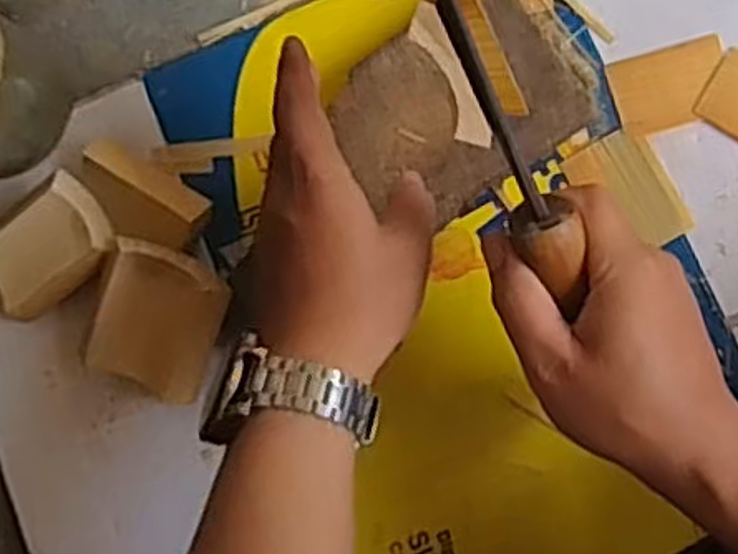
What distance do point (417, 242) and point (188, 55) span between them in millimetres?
232

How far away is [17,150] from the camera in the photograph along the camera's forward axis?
571mm

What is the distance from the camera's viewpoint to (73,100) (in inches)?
23.85

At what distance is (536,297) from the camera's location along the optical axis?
39.6 centimetres

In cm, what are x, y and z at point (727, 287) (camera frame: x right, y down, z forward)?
(20.6, 0.7, 52.5)

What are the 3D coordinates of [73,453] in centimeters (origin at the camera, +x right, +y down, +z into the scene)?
(-15.7, 9.5, 58.4)

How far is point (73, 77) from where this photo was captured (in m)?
0.61

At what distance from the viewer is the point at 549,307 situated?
1.293 feet

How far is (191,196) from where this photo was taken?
567mm

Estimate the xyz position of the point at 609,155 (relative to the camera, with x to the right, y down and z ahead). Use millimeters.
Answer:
(141, -71, 542)

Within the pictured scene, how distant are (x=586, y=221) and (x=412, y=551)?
244 mm

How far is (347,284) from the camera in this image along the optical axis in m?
0.42

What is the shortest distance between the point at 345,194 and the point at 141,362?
7.20 inches

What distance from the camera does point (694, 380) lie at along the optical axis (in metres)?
0.38

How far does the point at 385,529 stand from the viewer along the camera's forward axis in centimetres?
55.6
